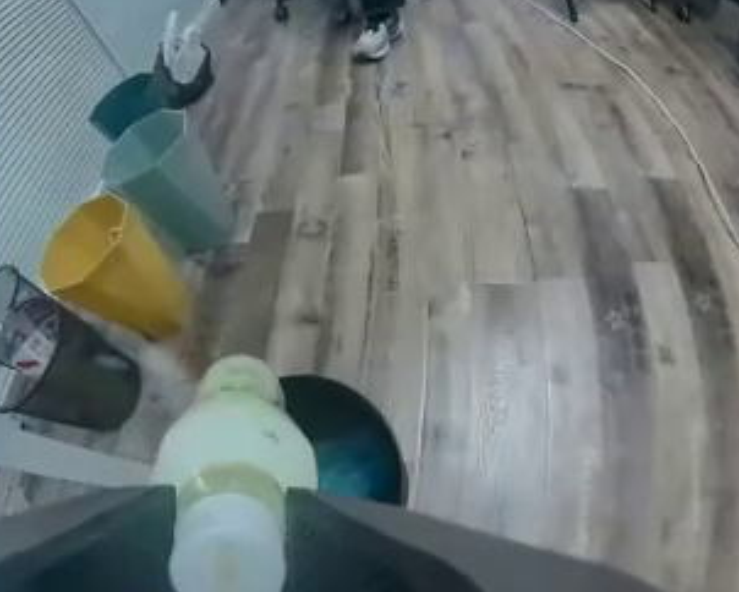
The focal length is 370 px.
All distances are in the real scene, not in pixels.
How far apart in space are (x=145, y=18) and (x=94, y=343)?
149.3cm

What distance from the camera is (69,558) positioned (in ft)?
0.16

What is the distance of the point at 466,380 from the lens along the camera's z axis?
62.7cm

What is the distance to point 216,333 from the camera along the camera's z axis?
2.354 ft

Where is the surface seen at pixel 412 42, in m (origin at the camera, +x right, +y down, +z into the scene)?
(0.189, -0.835, 1.158)

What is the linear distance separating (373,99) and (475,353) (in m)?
0.77

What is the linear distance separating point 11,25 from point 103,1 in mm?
472

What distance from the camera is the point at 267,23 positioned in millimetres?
1466

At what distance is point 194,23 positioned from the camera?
1.55m

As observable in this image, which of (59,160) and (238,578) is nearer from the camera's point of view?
(238,578)

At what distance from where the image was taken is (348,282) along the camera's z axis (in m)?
0.74

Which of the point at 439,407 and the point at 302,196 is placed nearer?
the point at 439,407

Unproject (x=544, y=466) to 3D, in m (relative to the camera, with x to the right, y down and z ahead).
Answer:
(0.280, 0.250, 0.550)

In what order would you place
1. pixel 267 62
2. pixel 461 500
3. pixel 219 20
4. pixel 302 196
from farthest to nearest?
pixel 219 20 → pixel 267 62 → pixel 302 196 → pixel 461 500

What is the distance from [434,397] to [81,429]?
2.478 ft

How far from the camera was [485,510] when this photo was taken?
0.53 metres

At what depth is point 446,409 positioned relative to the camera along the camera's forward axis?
0.61 meters

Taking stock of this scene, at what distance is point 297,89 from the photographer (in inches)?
44.02

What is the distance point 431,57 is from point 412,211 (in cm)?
63.7

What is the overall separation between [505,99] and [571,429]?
808mm

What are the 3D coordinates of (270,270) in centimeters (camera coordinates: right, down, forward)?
(-21.0, -5.7, 78.1)

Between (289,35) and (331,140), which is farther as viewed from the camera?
(289,35)

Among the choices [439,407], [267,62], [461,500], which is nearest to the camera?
[461,500]
